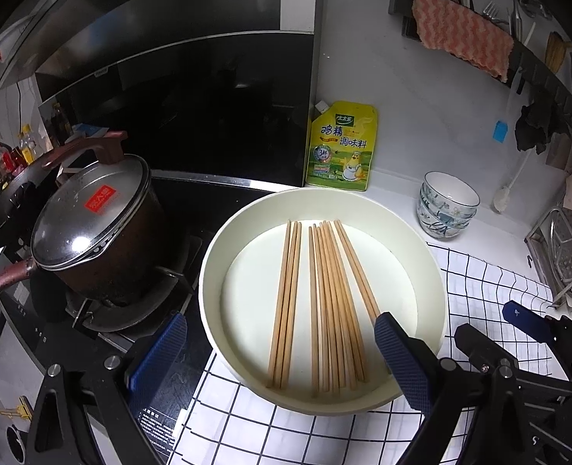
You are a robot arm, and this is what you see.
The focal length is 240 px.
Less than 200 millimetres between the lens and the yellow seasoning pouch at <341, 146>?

No

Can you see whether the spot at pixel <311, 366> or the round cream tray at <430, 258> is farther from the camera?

round cream tray at <430, 258>

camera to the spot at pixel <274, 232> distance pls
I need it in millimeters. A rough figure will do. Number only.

350

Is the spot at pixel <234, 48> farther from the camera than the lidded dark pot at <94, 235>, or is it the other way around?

spot at pixel <234, 48>

